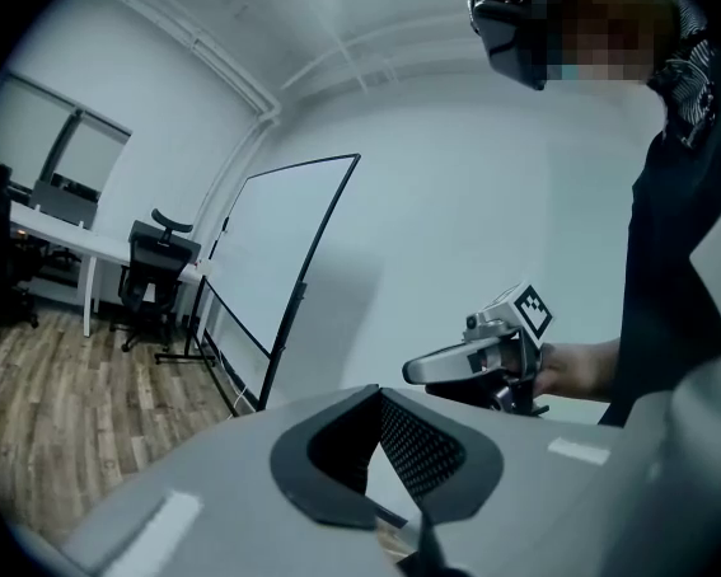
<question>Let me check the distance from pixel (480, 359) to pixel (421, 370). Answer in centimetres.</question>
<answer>6.9</answer>
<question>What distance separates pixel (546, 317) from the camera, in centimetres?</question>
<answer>17.5</answer>
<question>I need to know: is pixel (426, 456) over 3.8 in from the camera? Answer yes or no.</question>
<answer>No.</answer>
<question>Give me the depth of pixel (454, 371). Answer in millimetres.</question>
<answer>175</answer>
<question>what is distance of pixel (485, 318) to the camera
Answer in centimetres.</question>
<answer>22.8</answer>
